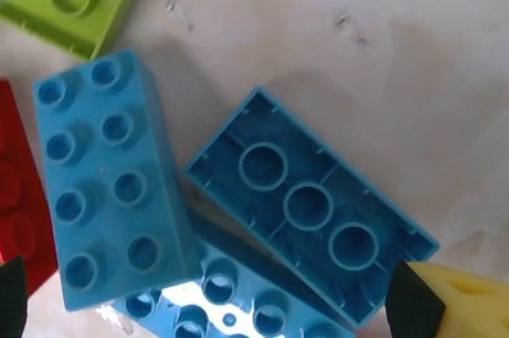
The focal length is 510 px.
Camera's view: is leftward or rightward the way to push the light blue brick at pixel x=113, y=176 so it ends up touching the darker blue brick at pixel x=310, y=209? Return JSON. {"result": "rightward"}
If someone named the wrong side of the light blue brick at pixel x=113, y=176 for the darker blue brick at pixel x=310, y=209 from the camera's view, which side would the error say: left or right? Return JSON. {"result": "left"}
